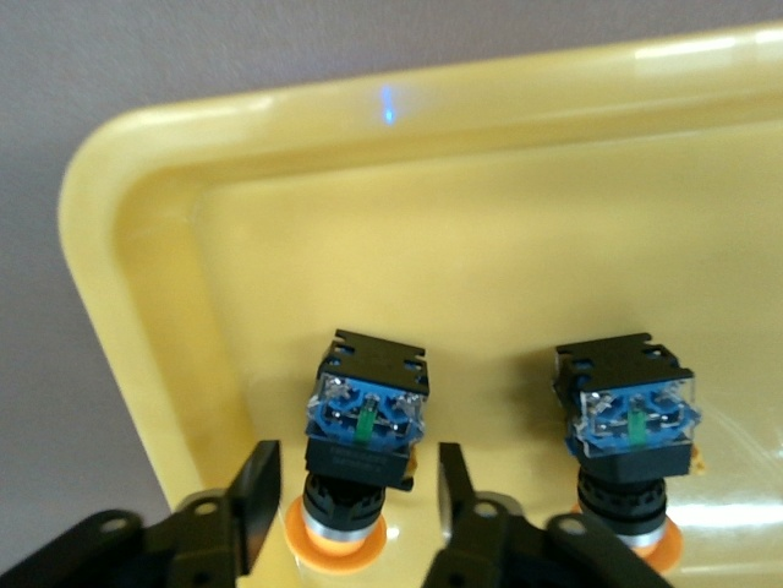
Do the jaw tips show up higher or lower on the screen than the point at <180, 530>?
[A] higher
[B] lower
A

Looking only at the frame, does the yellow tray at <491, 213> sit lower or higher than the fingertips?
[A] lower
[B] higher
B

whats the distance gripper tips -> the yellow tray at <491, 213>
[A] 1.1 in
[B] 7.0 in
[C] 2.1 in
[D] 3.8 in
D

